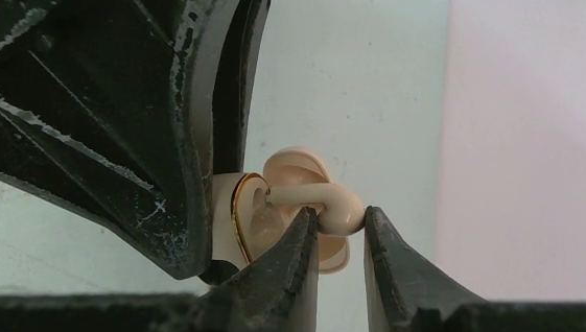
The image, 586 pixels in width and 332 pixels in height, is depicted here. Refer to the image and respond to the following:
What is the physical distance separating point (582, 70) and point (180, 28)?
642mm

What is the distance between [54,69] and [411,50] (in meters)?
0.572

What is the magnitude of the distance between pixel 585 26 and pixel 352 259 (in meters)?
0.436

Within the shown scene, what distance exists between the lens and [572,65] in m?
0.569

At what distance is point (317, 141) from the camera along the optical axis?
494 mm

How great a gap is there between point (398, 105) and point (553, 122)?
222mm

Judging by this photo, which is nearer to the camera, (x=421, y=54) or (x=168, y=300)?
(x=168, y=300)

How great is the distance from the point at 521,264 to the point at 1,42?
71.0 centimetres

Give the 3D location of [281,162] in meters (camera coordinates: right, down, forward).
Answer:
(-0.003, -0.001, 0.149)

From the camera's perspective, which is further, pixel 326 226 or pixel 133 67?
pixel 326 226

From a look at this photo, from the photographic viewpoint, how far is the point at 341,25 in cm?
49.9

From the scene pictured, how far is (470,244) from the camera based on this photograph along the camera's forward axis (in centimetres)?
69.8

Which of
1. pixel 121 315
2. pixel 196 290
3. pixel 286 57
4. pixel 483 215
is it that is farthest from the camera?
pixel 483 215

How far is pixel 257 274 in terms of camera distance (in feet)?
0.297

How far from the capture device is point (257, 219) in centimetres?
13.8

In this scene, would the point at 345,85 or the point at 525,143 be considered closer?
the point at 345,85

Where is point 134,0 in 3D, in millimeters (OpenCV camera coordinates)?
(-28, -30, 83)

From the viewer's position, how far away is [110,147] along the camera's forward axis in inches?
4.39

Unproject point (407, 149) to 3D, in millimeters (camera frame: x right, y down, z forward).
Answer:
(167, -23, 637)

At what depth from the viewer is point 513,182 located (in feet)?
2.103

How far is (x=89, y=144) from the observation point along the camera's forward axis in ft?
0.362

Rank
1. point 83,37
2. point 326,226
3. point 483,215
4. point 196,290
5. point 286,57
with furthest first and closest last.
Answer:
point 483,215 > point 286,57 > point 196,290 > point 326,226 > point 83,37
